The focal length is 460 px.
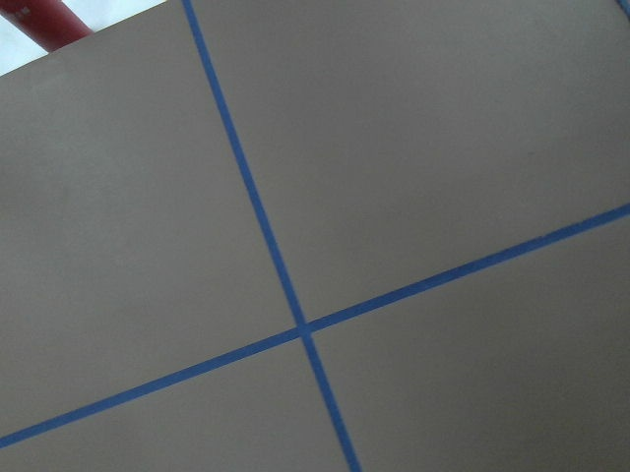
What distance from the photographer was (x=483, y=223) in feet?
1.377

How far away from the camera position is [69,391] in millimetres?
451

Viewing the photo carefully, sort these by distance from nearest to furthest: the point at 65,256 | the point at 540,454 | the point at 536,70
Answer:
the point at 540,454 < the point at 536,70 < the point at 65,256

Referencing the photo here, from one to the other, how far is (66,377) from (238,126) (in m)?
0.305

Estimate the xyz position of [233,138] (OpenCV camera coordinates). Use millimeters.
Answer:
(-84, -104, 473)

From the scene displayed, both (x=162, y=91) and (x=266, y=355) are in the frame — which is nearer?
(x=266, y=355)

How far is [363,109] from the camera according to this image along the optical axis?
0.457 meters

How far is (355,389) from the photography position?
411 millimetres

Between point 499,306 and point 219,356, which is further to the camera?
point 219,356

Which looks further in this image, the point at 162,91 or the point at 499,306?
the point at 162,91

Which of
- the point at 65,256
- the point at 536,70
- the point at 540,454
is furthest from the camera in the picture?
the point at 65,256

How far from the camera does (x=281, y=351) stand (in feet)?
1.400

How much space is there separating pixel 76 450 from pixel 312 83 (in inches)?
16.97

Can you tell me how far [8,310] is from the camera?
18.78 inches

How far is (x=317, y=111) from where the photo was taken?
0.464 metres

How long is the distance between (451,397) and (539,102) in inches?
11.22

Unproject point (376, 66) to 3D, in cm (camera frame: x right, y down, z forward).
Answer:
(6.2, -17.5, 46.3)

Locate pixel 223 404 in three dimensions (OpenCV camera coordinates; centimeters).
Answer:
(-8.5, 15.5, 42.6)

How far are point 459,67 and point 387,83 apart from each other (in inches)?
2.80

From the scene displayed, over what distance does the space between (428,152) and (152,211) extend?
0.931 feet

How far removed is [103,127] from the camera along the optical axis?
0.498 m

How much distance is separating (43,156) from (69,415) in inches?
10.86

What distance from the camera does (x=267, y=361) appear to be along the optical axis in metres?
0.427
